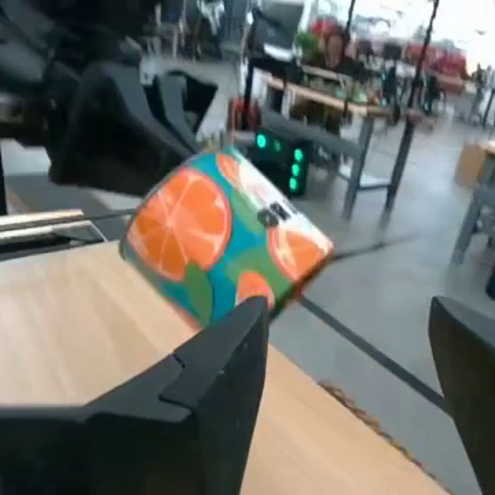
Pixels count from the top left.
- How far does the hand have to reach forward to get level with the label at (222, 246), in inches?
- Something like 1.8 in.
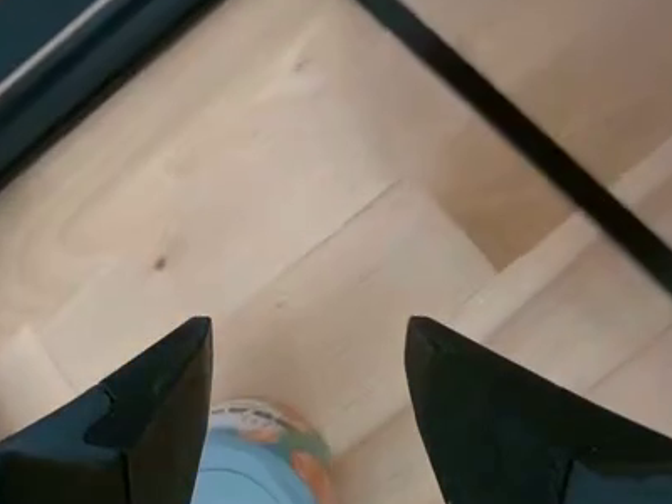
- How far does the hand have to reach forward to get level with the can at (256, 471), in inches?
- Something like 0.3 in.
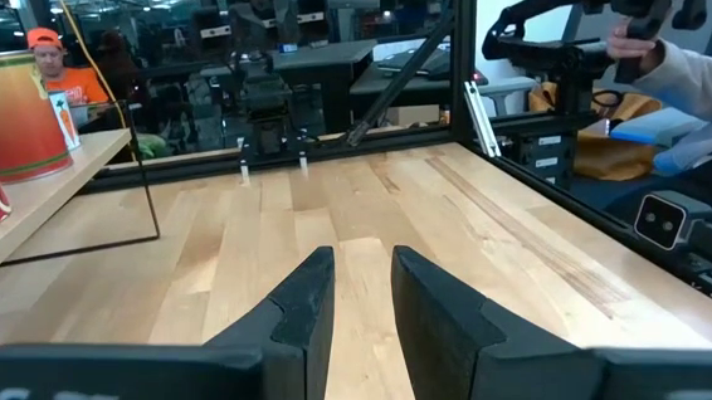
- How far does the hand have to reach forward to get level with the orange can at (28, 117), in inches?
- Something like 8.9 in.
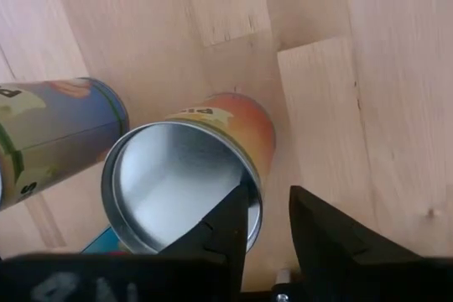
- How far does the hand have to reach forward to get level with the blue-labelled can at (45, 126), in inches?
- Something like 1.7 in.
